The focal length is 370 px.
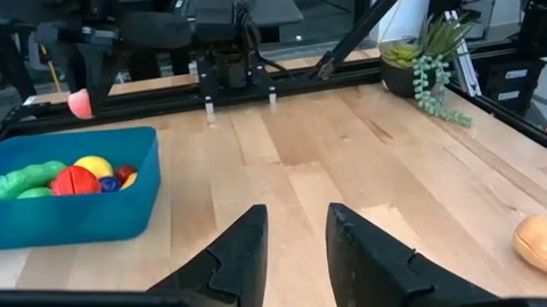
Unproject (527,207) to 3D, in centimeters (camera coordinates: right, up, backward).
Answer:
(25.9, -5.5, -38.0)

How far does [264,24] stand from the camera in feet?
2.71

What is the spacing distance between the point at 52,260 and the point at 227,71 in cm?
37.7

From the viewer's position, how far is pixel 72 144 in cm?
42.8

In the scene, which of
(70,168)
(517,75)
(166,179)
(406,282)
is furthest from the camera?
(517,75)

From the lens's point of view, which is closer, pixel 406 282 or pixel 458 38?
pixel 406 282

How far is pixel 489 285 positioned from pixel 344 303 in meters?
0.28

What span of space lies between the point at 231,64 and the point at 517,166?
423mm

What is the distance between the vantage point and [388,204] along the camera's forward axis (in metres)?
0.39

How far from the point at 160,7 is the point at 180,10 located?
0.05m

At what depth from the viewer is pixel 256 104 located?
619 mm

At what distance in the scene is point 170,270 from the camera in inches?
13.10

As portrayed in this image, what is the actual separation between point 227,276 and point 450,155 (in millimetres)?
463

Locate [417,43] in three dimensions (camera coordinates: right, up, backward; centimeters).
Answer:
(22.8, 17.4, -59.0)

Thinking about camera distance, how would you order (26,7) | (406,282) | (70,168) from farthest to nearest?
(70,168) → (26,7) → (406,282)

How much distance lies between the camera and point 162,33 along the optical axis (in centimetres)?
32.2

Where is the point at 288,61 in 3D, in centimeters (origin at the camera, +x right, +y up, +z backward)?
(2.9, 17.9, -72.3)

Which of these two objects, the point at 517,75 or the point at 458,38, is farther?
the point at 517,75

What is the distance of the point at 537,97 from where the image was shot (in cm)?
243.3

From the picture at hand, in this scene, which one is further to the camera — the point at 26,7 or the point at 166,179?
the point at 166,179

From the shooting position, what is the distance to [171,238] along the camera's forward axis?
1.201ft

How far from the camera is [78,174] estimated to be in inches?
13.66

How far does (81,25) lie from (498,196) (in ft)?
1.48
